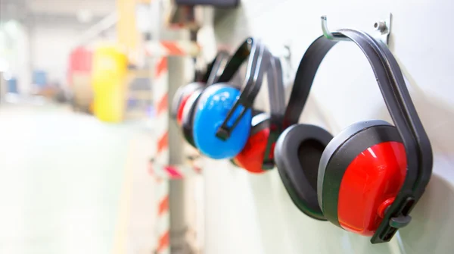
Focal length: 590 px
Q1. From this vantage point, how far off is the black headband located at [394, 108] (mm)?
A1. 495

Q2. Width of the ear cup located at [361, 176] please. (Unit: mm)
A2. 71

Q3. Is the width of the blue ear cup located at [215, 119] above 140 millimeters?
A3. Nope

